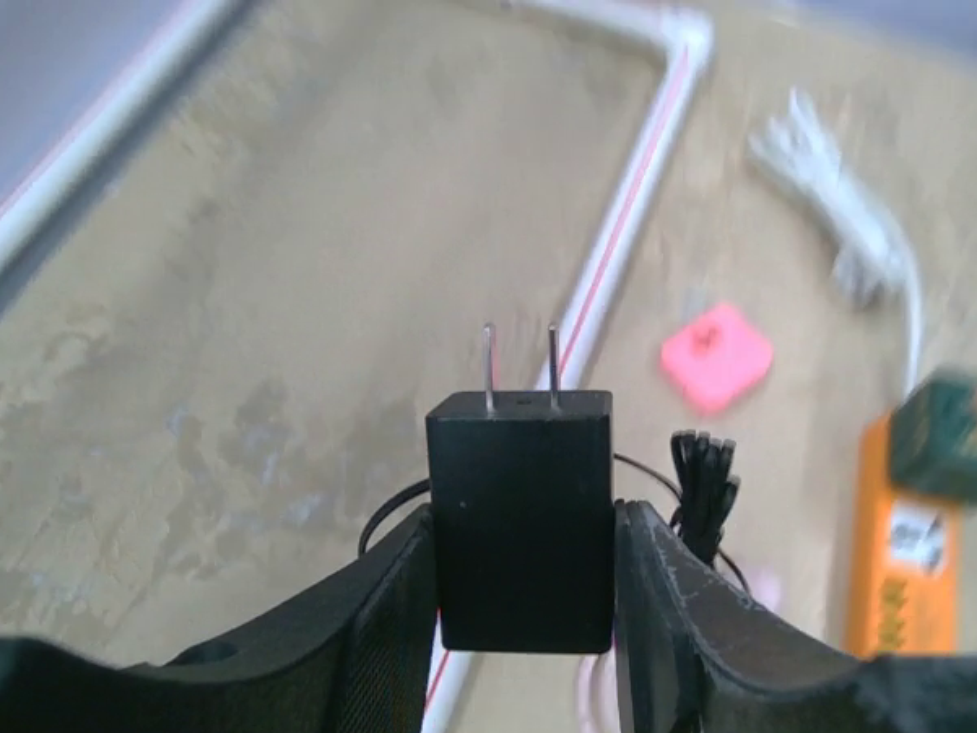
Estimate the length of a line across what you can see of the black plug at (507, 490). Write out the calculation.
Physical size ≈ 3.2 cm
Endpoints: (431, 492), (611, 488)
Size in pixels = sqrt((611 - 431)^2 + (492 - 488)^2) = 180 px
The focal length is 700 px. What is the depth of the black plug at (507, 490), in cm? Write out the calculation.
Distance = focal length * physical size / size in pixels = 700 * 3.2 / 180 = 12.4 cm
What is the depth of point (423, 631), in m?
0.116
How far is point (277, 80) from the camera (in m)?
0.531
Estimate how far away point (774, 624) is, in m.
0.082
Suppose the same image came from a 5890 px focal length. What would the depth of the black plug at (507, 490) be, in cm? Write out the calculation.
Distance = focal length * physical size / size in pixels = 5890 * 3.2 / 180 = 104.7 cm
